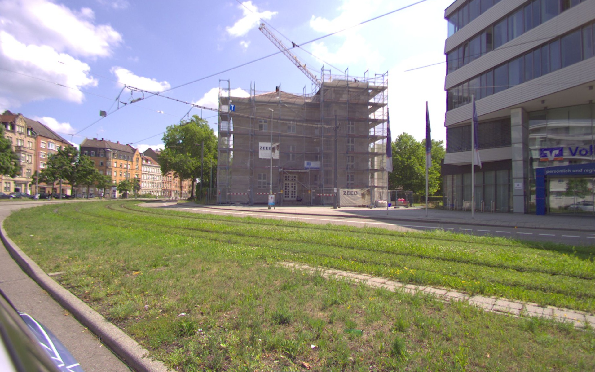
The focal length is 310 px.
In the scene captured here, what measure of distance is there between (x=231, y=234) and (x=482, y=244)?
7.89 m

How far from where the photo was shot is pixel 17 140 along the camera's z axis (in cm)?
7484

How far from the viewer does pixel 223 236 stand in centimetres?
1028

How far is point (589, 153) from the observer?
23.1 metres

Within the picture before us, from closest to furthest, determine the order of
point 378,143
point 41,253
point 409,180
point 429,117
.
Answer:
point 41,253
point 429,117
point 378,143
point 409,180

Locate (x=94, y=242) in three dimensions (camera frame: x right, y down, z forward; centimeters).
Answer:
(-554, 156, 865)

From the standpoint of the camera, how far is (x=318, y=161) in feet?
131

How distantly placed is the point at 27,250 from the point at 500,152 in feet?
105

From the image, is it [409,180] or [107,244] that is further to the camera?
[409,180]

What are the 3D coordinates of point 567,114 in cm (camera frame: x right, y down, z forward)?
(2148, -536, 2416)

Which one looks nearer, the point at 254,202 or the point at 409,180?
the point at 254,202

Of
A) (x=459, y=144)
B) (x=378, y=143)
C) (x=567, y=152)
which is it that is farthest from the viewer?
(x=378, y=143)

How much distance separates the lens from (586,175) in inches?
908

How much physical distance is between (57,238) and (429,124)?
62.7ft

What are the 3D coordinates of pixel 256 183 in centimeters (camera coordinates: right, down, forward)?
(-445, -19, 3809)

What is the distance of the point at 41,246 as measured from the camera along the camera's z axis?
7834 millimetres

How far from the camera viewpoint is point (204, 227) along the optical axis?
41.0 feet

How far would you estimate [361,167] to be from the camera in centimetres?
3892

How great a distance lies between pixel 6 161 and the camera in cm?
4387

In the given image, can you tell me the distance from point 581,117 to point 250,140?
3003 cm

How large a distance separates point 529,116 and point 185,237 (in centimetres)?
2936

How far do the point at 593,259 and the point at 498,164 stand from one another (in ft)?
80.5

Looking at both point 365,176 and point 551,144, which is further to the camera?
point 365,176
